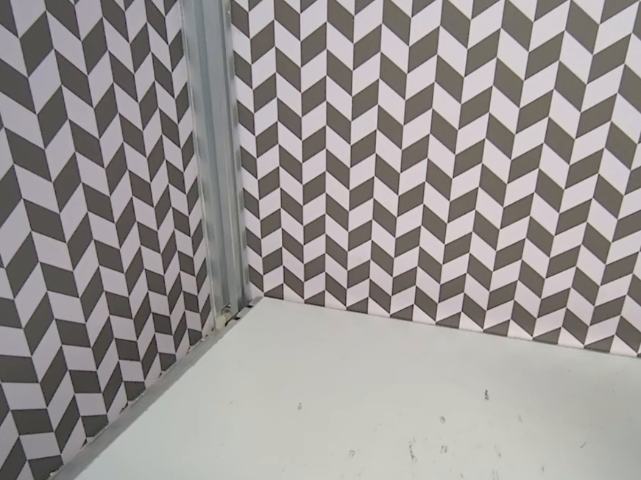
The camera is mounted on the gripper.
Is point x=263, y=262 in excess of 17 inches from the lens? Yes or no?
Yes
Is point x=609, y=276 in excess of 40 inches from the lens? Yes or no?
No
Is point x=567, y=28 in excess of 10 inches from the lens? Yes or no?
Yes
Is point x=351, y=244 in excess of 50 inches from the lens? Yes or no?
No
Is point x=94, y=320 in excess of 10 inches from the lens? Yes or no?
Yes
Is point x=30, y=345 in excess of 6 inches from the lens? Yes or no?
Yes
